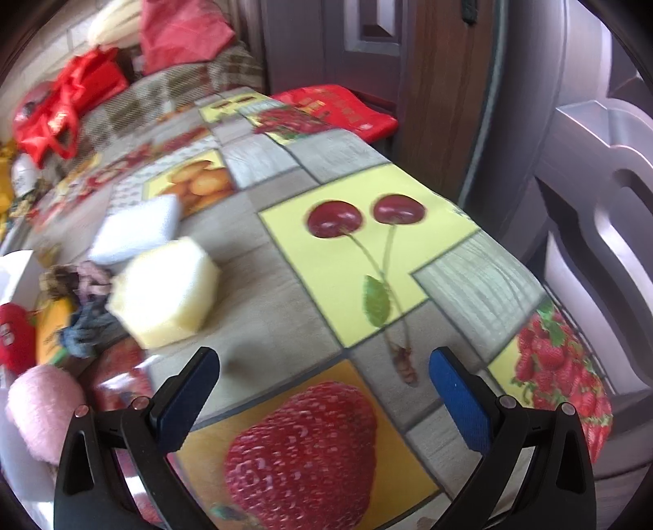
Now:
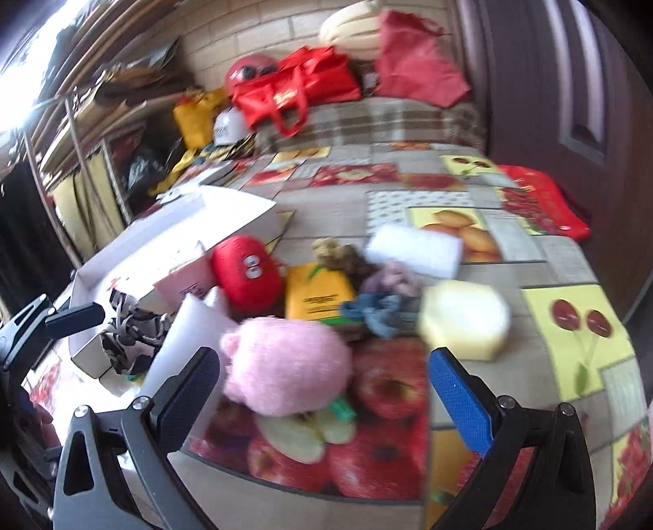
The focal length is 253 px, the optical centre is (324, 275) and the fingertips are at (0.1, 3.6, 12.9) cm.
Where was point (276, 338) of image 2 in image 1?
[17, 398]
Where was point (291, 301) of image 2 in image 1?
[39, 348]
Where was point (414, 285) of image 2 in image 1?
[102, 282]
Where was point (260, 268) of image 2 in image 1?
[12, 333]
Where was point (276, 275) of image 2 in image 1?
[29, 328]
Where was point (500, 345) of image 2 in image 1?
[201, 307]
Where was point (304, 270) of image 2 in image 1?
[44, 311]
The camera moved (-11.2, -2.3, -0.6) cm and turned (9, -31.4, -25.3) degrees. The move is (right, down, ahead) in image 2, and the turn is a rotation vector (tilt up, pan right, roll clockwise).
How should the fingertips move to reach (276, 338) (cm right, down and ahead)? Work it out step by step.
Match in image 1: (17, 398)
Lens distortion: too large to triangulate
Depth by eye ≈ 12.1 cm
Right of the camera = (x − centre x) × depth / focal length = (276 − 324) × 12.1 / 253 = -2.3 cm
Down from the camera = (y − centre y) × depth / focal length = (338 − 275) × 12.1 / 253 = 3.0 cm
Offset = (right, down, depth) − fingertips = (-2.3, 3.0, 12.1) − (0.1, 3.6, 12.9) = (-2.4, -0.6, -0.8) cm
Would closing now pinch that exact spot? maybe
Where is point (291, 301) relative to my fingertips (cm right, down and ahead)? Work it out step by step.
Match in image 1: (39, 348)
Lens distortion: too large to triangulate
Depth by eye ≈ 17.2 cm
Right of the camera = (x − centre x) × depth / focal length = (291 − 324) × 17.2 / 253 = -2.2 cm
Down from the camera = (y − centre y) × depth / focal length = (301 − 275) × 17.2 / 253 = 1.8 cm
Offset = (right, down, depth) − fingertips = (-2.2, 1.8, 17.2) − (0.1, 3.6, 12.9) = (-2.3, -1.8, 4.3) cm
Would closing now pinch that exact spot? no
